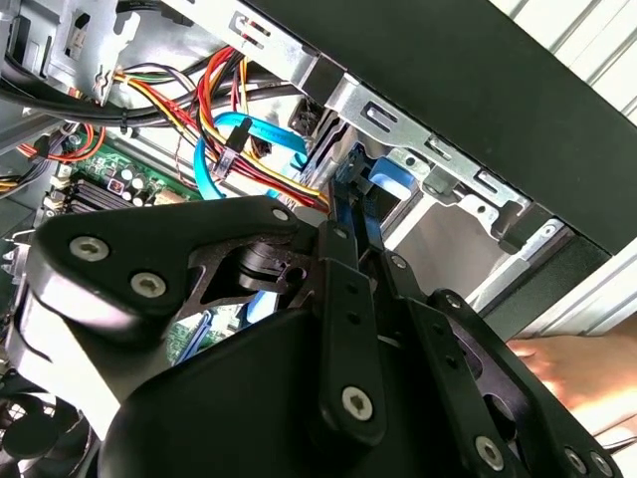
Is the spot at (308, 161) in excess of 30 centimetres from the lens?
no

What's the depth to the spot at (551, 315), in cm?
It's about 38.8 centimetres away.

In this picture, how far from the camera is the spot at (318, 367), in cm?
It's roughly 7.2 centimetres from the lens.

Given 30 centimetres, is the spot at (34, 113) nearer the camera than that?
yes

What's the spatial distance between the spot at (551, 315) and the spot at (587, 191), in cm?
30.6 centimetres or so.

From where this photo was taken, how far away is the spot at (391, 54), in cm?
Somewhere near 11.2 centimetres.

